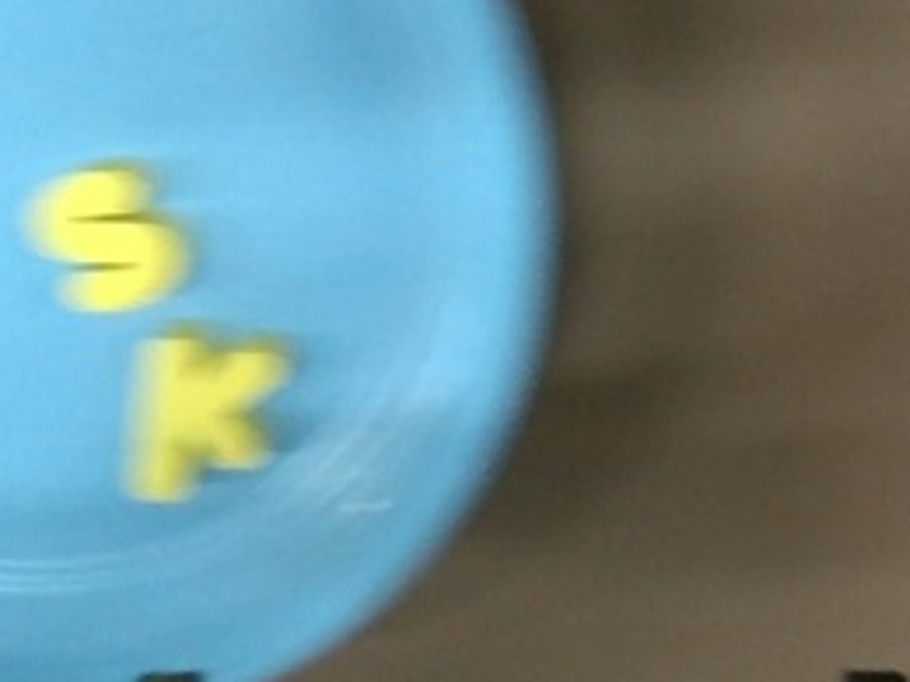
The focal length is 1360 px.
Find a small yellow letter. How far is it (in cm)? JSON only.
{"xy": [197, 386], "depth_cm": 23.2}
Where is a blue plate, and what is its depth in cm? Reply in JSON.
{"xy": [19, 162], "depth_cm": 22.4}
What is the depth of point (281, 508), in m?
0.238
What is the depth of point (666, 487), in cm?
24.8
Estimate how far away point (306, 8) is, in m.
0.214
